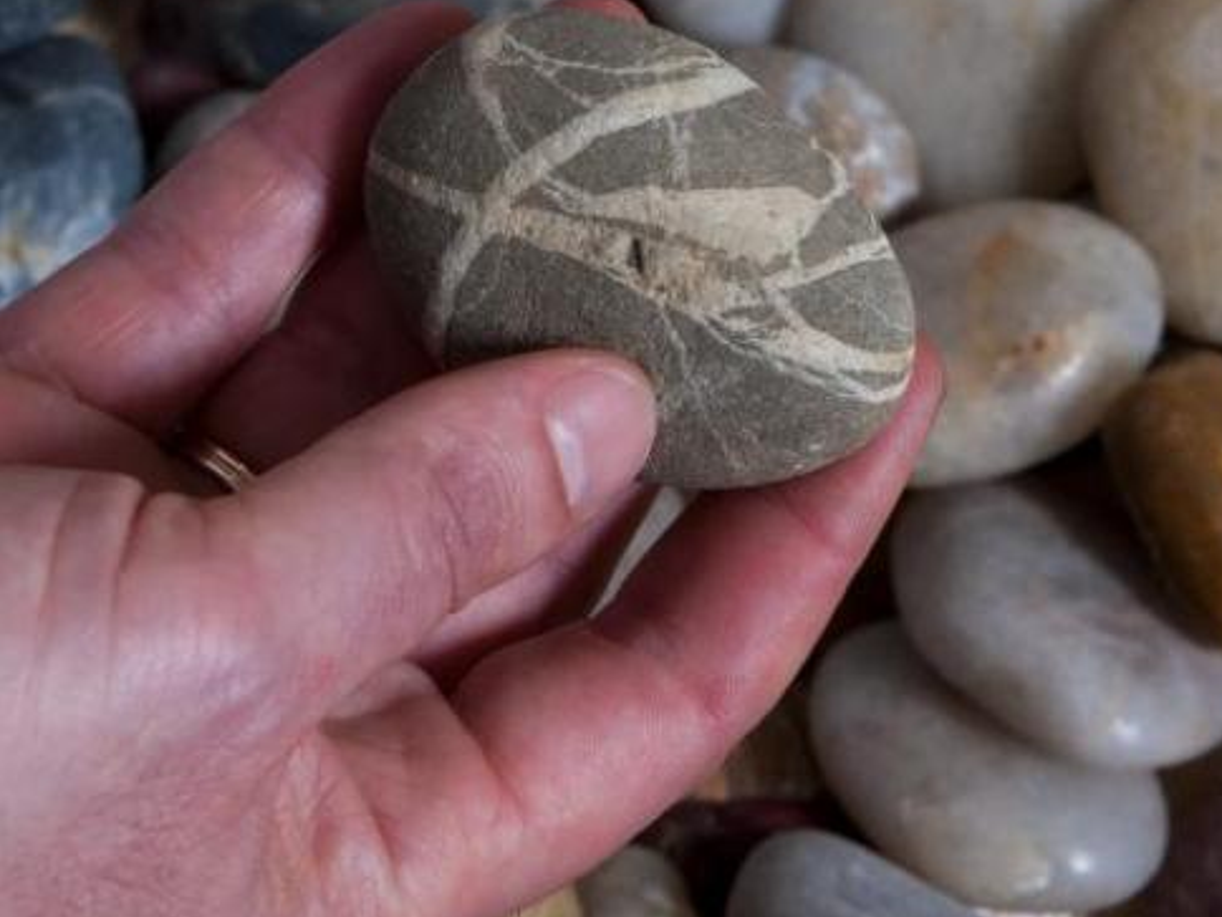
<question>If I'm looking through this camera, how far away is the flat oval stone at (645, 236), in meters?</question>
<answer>0.510 meters</answer>
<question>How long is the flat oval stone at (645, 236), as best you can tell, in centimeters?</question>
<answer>7.1 centimeters</answer>
